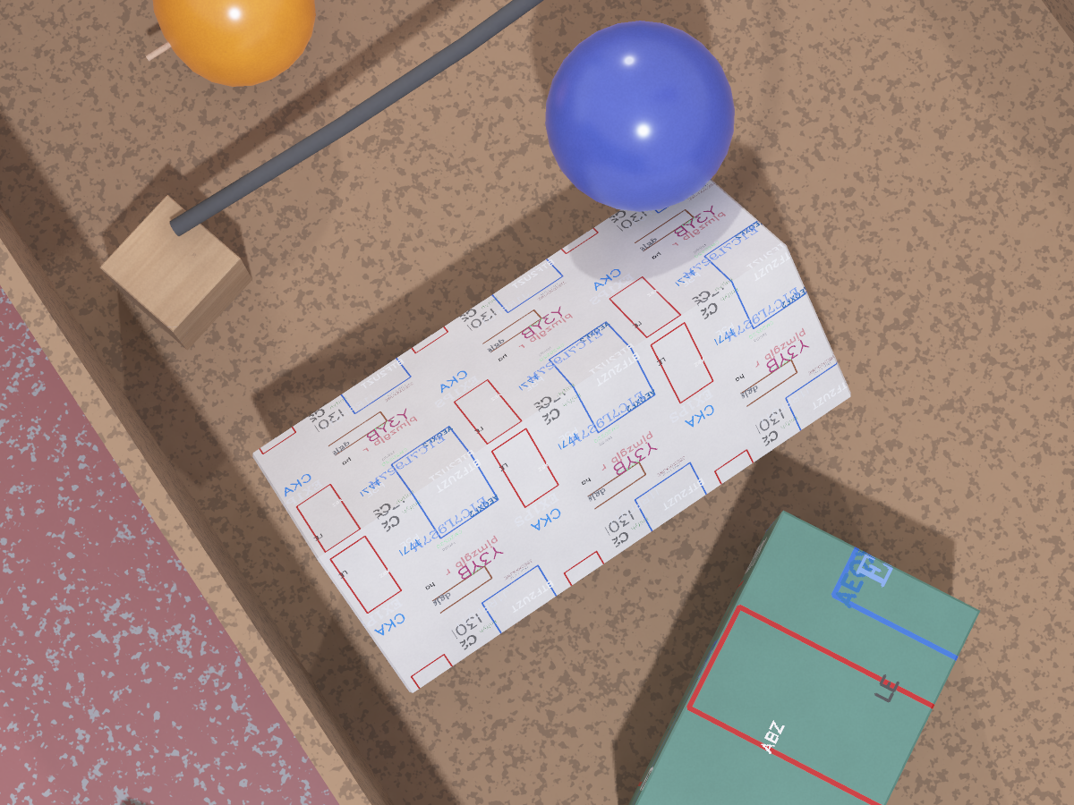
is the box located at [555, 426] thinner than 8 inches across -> yes
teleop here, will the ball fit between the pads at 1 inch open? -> no
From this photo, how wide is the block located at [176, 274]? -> The physical width of the block located at [176, 274] comes out to 2 inches.
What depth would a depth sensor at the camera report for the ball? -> Relative to the camera, the ball sits at a depth of 31 inches.
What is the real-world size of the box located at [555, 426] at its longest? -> Judging from the image, the box located at [555, 426] is about 8 inches long.
